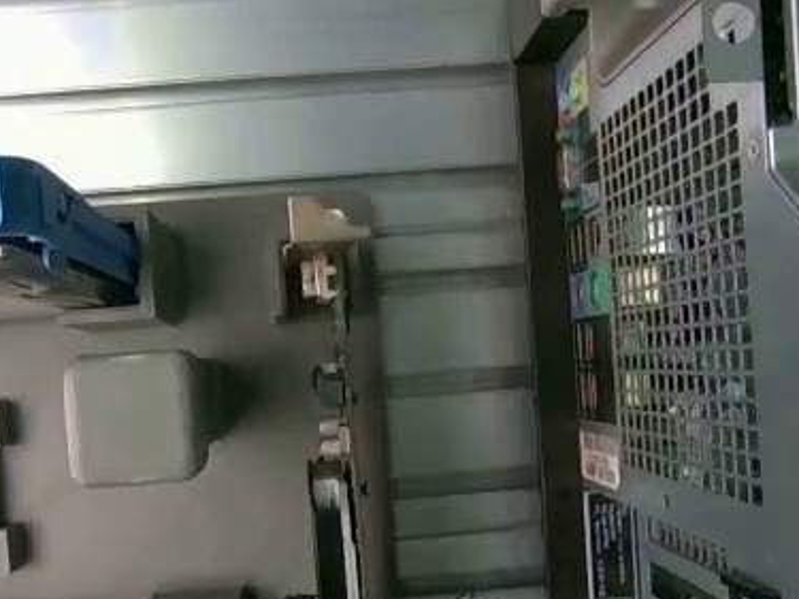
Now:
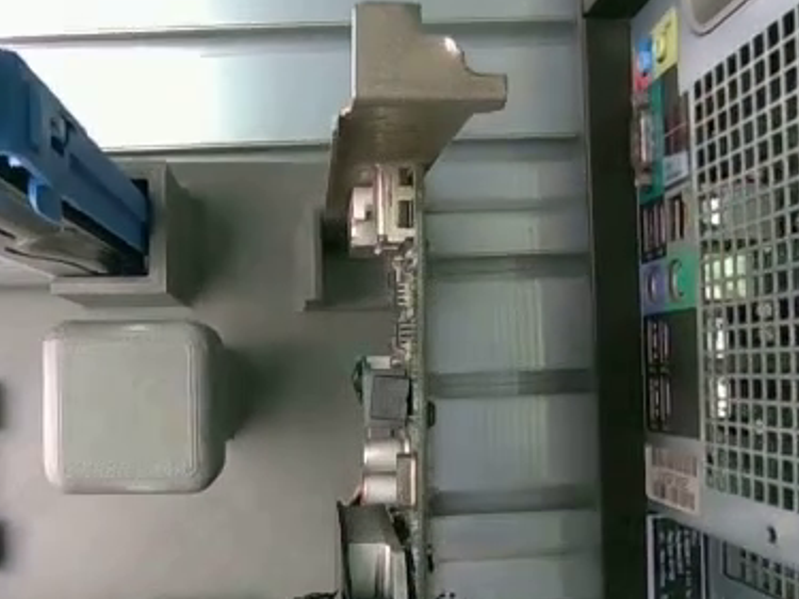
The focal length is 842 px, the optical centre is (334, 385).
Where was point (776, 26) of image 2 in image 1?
[652, 87]
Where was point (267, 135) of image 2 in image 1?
[238, 172]
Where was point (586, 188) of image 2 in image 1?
[522, 211]
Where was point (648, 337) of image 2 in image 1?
[578, 338]
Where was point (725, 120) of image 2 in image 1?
[622, 158]
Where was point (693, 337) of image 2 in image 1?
[609, 339]
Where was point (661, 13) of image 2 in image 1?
[577, 60]
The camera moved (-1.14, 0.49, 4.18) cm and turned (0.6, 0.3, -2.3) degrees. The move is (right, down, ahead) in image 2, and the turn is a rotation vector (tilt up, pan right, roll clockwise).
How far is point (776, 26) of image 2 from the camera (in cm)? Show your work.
In image 1: (652, 87)
Lens distortion: small
Without the rotation = (652, 87) rotated by (-0.6, -0.3, 2.3) degrees = (657, 110)
Parallax in x = 657 - 776 = -119 px
Pixels from centre = 657 - 334 = 323 px
Depth = (focal length × move right - pixels from centre × move ahead) / parallax = (842 × (-1.14) - 323 × 4.18) / (-119) = (-959.88 - 1350.14) / (-119) = -2310.02 / (-119) = 19.4 cm
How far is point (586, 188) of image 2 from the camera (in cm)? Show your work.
In image 1: (522, 211)
Lens distortion: small
Without the rotation = (522, 211) rotated by (-0.6, -0.3, 2.3) degrees = (524, 228)
Parallax in x = 524 - 586 = -62 px
Pixels from centre = 524 - 334 = 190 px
Depth = (focal length × move right - pixels from centre × move ahead) / parallax = (842 × (-1.14) - 190 × 4.18) / (-62) = (-959.88 - 794.2) / (-62) = -1754.08 / (-62) = 28.3 cm
